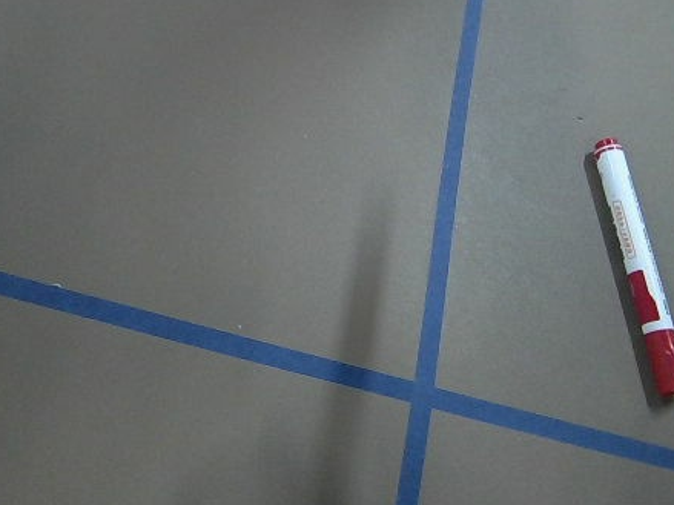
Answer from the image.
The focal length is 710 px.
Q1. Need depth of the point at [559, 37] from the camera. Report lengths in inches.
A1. The camera is 17.3 inches from the point at [559, 37].

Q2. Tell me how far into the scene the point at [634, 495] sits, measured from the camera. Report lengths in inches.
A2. Maybe 13.3 inches.

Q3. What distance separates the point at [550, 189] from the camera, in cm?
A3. Somewhere near 39.4 centimetres.

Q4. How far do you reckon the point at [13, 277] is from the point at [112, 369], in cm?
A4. My estimate is 6.1 centimetres.

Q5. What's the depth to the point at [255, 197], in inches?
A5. It's 13.9 inches away.

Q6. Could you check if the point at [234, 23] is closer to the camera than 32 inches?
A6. yes

